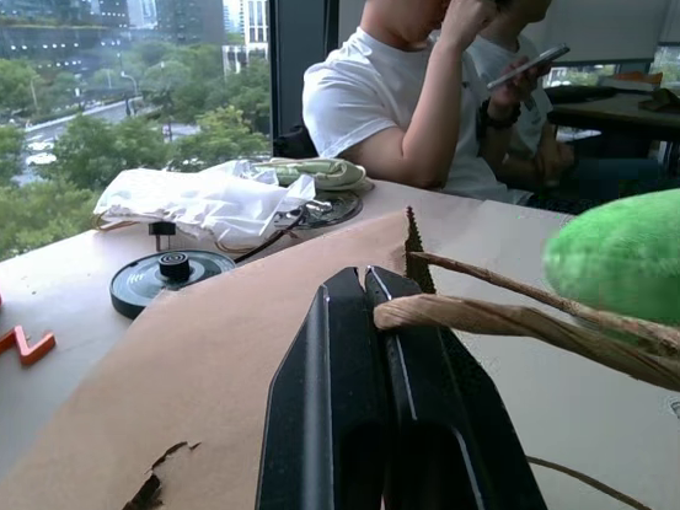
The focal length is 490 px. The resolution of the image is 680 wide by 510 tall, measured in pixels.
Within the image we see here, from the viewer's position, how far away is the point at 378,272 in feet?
0.295

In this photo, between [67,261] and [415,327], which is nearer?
[415,327]

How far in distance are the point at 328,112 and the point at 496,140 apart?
324 mm

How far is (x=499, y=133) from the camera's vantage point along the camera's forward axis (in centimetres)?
92.2

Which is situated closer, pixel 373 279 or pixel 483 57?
pixel 373 279

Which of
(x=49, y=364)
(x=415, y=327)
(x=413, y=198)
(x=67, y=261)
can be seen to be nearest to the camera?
(x=415, y=327)

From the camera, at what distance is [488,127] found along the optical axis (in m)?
0.916

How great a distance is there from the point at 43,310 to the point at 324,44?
744mm

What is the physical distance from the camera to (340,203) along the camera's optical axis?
0.682 m

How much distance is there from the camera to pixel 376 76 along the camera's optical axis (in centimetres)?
83.4

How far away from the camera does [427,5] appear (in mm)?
829

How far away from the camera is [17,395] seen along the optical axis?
32.9 cm

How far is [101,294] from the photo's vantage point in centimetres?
45.5

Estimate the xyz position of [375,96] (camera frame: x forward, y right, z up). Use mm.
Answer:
(835, 60, 270)

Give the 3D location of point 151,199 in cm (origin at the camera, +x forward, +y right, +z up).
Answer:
(58.7, -23.1, 6.7)

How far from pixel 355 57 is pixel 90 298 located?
611 millimetres

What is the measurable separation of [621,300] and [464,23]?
0.741 m

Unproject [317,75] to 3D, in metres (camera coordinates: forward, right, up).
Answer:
(0.878, -0.041, 0.323)

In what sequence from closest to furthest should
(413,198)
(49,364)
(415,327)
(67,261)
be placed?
1. (415,327)
2. (49,364)
3. (67,261)
4. (413,198)

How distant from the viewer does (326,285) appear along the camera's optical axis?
8.3 centimetres

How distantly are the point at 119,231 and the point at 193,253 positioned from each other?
152 mm

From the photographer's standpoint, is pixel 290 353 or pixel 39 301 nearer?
pixel 290 353

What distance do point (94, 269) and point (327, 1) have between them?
0.697 metres
